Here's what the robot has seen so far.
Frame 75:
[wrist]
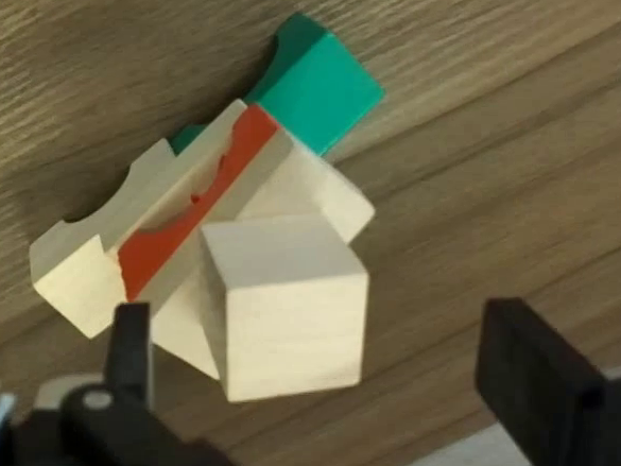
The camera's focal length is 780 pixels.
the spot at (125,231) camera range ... 22.9 cm
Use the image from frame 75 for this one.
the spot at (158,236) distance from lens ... 21.5 cm
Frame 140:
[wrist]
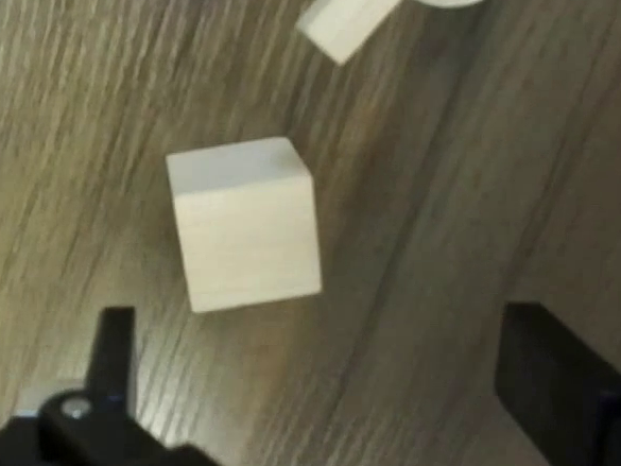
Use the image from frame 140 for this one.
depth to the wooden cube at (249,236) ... 16.9 cm
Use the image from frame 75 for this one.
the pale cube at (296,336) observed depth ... 16.7 cm
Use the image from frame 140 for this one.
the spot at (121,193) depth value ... 19.3 cm
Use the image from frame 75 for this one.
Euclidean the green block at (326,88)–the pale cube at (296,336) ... 10.2 cm
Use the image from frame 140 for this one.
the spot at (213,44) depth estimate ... 18.4 cm
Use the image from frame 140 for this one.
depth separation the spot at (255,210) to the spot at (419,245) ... 4.8 cm
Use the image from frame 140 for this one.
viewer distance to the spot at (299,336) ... 21.9 cm
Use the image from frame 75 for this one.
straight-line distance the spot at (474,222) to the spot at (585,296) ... 7.5 cm
